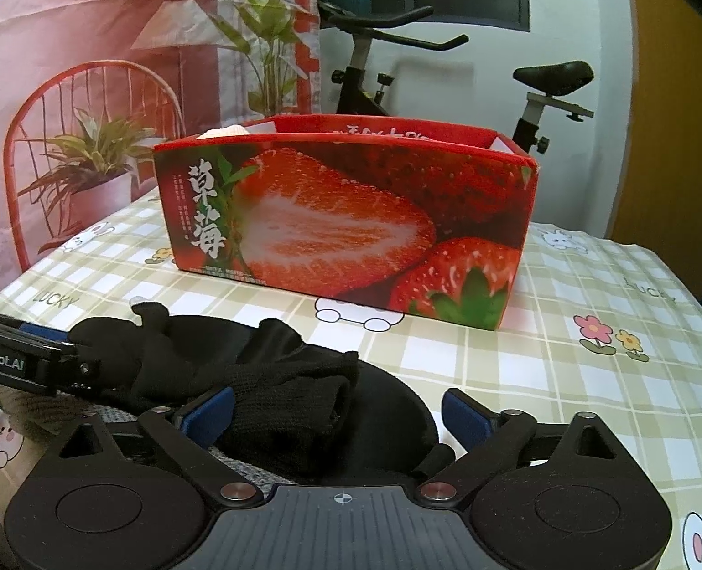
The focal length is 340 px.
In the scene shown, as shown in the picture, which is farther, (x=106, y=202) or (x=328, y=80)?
(x=328, y=80)

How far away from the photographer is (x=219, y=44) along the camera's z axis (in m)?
0.614

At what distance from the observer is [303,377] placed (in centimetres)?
13.6

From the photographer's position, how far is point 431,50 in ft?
3.485

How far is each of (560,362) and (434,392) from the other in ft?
0.341

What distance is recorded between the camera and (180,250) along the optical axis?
300 mm

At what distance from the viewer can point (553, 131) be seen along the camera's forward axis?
0.981 metres

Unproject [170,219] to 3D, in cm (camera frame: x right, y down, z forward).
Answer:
(-16.7, -6.4, 28.4)

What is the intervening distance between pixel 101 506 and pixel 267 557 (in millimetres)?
32

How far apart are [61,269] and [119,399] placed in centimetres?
33.1

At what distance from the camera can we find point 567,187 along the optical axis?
3.426 ft

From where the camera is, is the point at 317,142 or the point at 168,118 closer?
the point at 317,142

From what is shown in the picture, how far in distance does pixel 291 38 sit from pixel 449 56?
617 mm

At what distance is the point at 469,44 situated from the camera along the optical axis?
97.8cm

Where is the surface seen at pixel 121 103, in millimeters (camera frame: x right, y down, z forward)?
(-437, -367, 480)

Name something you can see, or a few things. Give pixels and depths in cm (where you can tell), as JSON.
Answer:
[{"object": "black cuff", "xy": [300, 403], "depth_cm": 12.4}, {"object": "potted plant", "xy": [88, 176], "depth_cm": 47.7}, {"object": "exercise bike", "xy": [554, 79], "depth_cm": 65.4}, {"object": "red wire chair", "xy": [45, 112]}]

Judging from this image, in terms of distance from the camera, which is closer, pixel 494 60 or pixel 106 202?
pixel 106 202

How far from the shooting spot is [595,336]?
23.0cm
